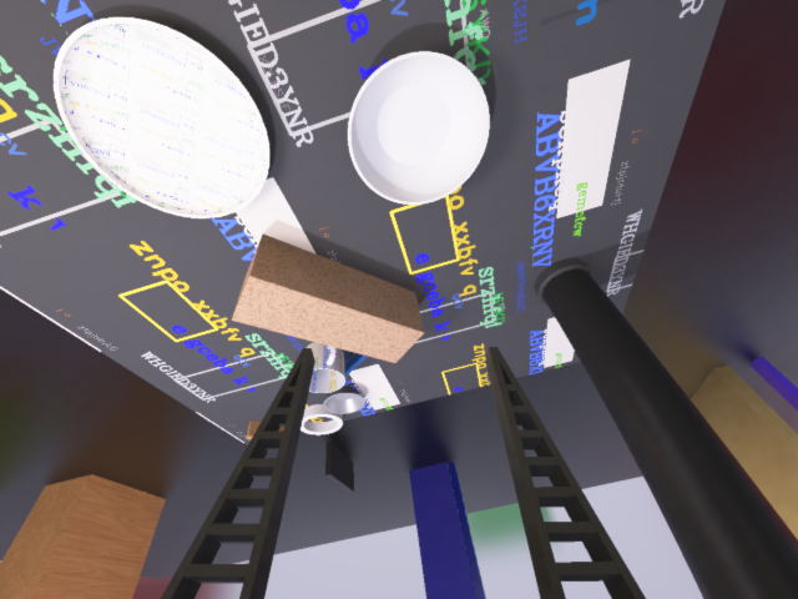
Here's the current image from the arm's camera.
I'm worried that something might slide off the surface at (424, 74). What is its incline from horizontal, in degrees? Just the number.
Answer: 37
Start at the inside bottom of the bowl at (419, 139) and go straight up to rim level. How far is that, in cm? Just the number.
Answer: 3.7
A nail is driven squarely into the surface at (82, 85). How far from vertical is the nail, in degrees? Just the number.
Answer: 22
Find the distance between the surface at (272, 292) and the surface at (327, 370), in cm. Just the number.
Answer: 27.7
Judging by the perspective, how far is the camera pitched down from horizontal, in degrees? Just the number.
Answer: 45
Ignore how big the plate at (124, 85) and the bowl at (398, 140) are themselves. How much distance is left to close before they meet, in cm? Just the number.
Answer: 8.3
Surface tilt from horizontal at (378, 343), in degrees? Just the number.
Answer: 0
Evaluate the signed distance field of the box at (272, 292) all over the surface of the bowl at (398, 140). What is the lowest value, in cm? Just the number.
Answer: 13.5
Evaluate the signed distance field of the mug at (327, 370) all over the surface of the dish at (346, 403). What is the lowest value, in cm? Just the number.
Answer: 6.8
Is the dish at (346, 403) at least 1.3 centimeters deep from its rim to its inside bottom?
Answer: Yes.
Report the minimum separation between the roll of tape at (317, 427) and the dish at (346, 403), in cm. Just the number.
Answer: 1.4
